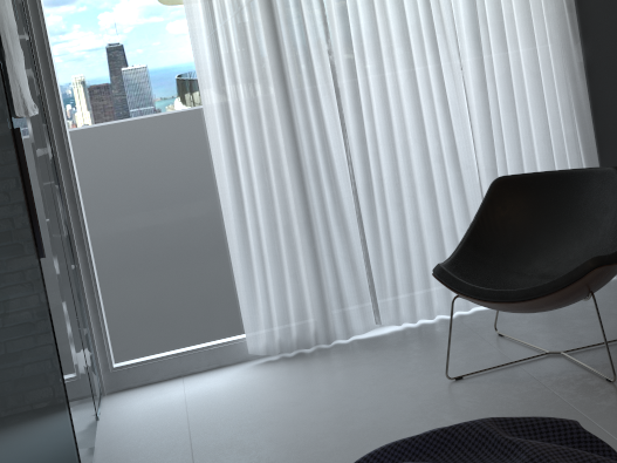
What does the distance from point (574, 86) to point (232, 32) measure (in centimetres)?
167

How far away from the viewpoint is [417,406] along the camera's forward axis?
154 inches

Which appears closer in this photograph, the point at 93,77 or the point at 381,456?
the point at 381,456

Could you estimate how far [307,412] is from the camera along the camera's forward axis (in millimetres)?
4083

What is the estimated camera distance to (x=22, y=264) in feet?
11.6

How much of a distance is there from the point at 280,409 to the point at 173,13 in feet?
6.02

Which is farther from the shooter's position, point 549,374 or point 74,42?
point 74,42

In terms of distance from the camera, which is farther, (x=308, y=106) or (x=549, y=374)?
(x=308, y=106)

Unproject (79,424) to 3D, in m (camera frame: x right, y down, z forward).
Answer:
(-0.79, 0.67, 3.79)

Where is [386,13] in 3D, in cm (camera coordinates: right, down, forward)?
(36, -101, 472)

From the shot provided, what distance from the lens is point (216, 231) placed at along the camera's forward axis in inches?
192

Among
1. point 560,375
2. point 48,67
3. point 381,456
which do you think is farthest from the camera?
point 48,67

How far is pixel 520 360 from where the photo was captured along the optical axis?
4133 mm

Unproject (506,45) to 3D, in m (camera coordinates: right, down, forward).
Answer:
(0.94, -0.88, 4.79)

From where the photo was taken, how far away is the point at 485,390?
3911 millimetres

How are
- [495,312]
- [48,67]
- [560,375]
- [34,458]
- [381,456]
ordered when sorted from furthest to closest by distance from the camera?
[495,312] > [48,67] > [560,375] > [34,458] > [381,456]

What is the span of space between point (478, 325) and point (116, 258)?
5.49ft

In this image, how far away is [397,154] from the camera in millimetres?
4836

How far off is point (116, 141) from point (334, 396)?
5.05ft

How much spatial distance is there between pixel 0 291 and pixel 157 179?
1376 millimetres

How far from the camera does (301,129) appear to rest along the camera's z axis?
4.77 metres

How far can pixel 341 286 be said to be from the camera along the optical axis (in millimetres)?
4882

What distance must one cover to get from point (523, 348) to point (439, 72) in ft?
4.41
